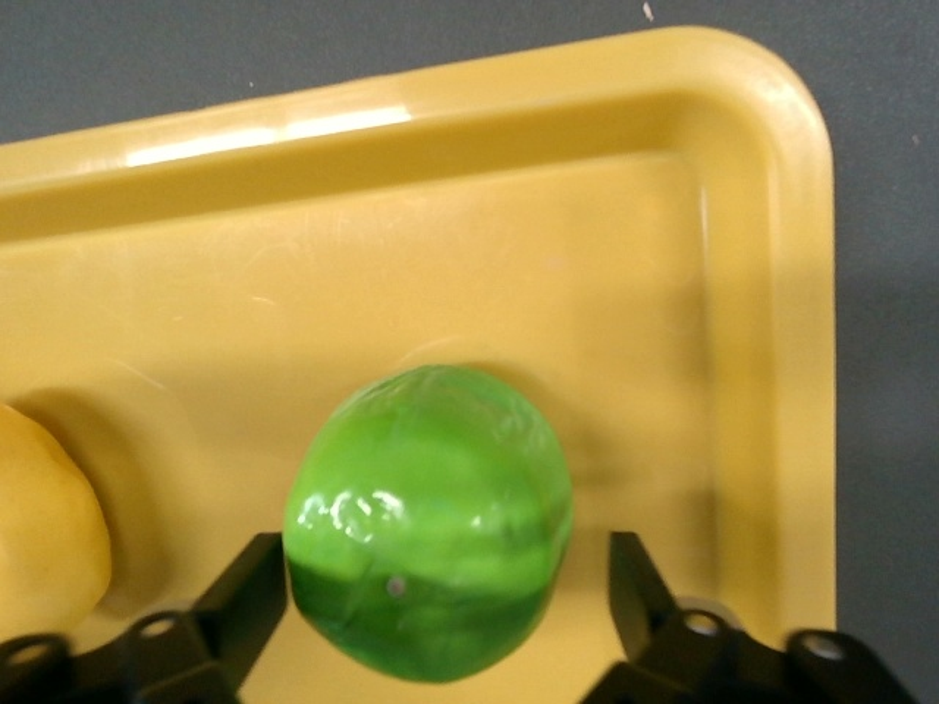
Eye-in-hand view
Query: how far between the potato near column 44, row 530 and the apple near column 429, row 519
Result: 0.138 metres
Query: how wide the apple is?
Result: 0.066 metres
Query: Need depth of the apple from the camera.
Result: 0.122 metres
